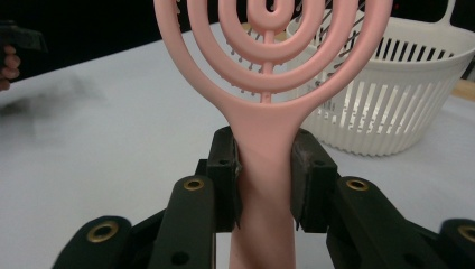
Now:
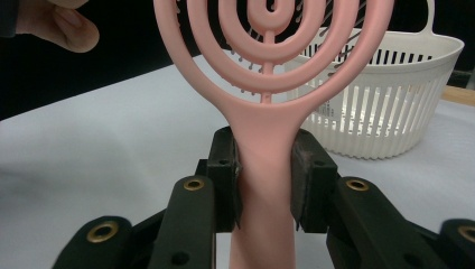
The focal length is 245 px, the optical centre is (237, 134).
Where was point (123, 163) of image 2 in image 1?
[117, 145]
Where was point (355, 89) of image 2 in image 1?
[360, 84]
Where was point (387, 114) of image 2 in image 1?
[391, 112]
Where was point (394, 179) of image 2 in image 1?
[391, 178]
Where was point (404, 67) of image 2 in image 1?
[413, 66]
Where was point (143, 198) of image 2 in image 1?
[136, 185]
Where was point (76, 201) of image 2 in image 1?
[68, 183]
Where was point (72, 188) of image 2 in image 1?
[64, 170]
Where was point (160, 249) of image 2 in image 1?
on the gripper
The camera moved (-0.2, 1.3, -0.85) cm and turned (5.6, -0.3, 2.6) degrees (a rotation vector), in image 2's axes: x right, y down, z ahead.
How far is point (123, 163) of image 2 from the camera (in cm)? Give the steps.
Same point in image 1: (117, 145)
Lens distortion: small
With the camera's turn undone = (117, 145) rotated by (-5.6, 0.3, -2.6) degrees = (119, 175)
Parallax in y = 175 - 163 = 12 px
Pixels from centre = 175 - 134 = 41 px
Depth = (focal length × move down - pixels from centre × move ahead) / parallax = (245 × 1.3 - 41 × (-0.85)) / 12 = (318.5 - (-34.85)) / 12 = 353.35 / 12 = 29.4 cm
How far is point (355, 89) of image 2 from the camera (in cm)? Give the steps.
Same point in image 1: (360, 84)
Lens distortion: small
With the camera's turn undone = (360, 84) rotated by (-5.6, 0.3, -2.6) degrees = (358, 103)
Parallax in y = 103 - 89 = 14 px
Pixels from centre = 103 - 134 = -31 px
Depth = (focal length × move down - pixels from centre × move ahead) / parallax = (245 × 1.3 - (-31) × (-0.85)) / 14 = (318.5 - 26.35) / 14 = 292.15 / 14 = 20.9 cm
